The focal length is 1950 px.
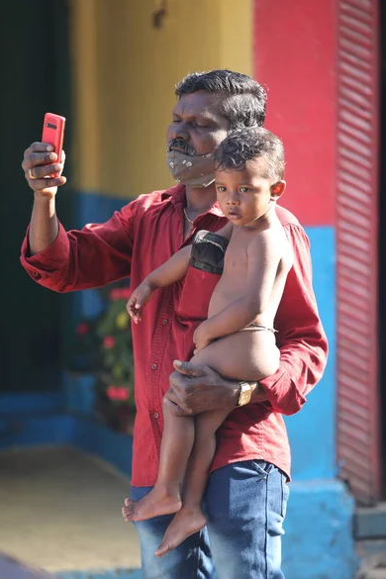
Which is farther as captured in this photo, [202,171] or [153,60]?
[153,60]

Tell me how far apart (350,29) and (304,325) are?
11.1ft

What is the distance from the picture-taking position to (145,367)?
5.28m

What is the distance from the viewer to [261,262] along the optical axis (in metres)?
4.73

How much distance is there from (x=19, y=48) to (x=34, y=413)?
2.15 m

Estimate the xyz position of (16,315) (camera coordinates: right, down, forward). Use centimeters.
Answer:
(-106, 15, 1162)

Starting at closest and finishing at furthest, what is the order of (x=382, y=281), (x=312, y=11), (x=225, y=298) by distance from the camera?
(x=225, y=298) → (x=312, y=11) → (x=382, y=281)

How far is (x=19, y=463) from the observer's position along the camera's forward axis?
10776 mm

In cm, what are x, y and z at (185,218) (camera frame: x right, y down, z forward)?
(-2, -20, 536)

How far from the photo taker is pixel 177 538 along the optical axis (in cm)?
490

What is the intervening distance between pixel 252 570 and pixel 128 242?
122cm

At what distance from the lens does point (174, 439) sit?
15.8ft

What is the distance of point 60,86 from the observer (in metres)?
11.5

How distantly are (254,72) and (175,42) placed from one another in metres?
1.27

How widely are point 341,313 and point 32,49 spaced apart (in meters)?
3.71

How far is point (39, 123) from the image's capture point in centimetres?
1140

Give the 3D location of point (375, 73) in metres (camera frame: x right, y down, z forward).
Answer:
(0.78, -0.92, 8.33)

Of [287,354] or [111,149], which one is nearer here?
[287,354]

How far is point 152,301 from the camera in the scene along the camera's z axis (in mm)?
5315

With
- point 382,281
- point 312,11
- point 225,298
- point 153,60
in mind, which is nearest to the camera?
point 225,298

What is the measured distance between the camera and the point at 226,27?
26.4 feet

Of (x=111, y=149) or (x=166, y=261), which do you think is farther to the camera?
(x=111, y=149)

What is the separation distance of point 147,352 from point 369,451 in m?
3.47
